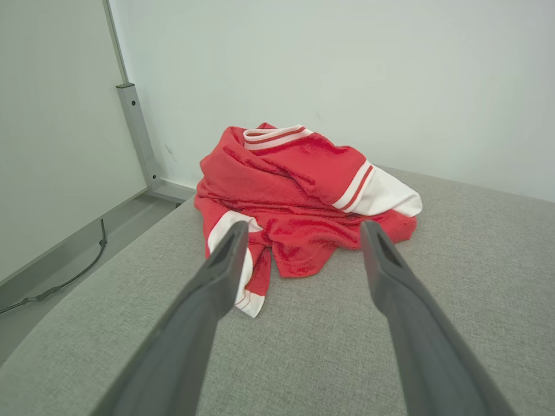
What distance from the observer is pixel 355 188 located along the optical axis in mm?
243

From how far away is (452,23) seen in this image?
426mm

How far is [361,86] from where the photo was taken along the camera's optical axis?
0.54 metres

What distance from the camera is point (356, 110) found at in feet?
1.85

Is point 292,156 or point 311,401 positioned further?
point 292,156

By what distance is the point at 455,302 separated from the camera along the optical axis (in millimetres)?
216

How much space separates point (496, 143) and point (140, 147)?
0.86 meters

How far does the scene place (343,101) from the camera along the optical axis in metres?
0.56

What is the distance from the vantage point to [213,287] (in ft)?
0.25

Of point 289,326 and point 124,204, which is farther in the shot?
point 124,204

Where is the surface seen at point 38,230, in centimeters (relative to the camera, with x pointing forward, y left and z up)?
(64.6, 52.4, -5.0)

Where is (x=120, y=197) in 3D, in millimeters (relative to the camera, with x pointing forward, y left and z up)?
(827, 441, 31)

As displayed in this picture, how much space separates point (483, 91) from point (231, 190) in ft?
1.59

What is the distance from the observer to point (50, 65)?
0.56 meters

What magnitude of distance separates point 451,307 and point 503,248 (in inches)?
4.28

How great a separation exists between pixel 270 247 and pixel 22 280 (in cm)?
72.1

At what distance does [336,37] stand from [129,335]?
553 millimetres

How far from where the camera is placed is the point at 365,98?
54.6cm

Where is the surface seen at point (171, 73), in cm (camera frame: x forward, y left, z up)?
(69.8, 25.9, 33.0)

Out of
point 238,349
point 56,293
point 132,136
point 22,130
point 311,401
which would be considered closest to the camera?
point 311,401

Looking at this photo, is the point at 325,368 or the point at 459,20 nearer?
the point at 325,368

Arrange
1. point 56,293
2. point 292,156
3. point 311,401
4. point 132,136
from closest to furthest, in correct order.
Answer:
point 311,401 < point 292,156 < point 56,293 < point 132,136

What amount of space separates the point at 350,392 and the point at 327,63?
0.54m
